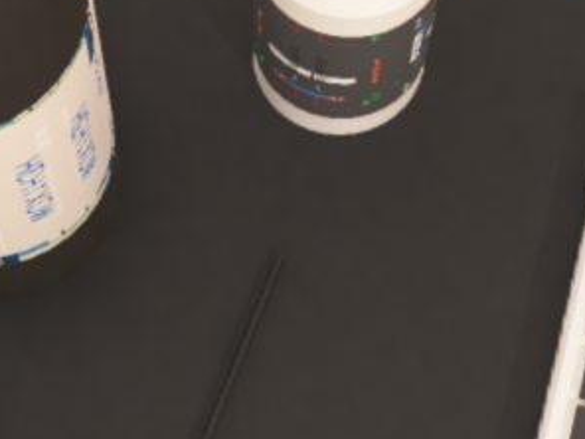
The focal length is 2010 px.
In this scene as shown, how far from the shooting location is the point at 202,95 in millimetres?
737

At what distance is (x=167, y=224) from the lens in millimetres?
720

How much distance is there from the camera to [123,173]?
2.383 ft

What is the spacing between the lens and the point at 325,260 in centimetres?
71.7

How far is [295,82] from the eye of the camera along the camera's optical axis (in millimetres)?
700

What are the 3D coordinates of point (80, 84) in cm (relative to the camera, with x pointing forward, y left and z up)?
(59.2, 6.3, 4.0)

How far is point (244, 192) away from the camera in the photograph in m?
0.725

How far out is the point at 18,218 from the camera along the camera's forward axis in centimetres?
63.6

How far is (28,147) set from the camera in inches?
23.22

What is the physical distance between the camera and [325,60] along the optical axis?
2.206 feet
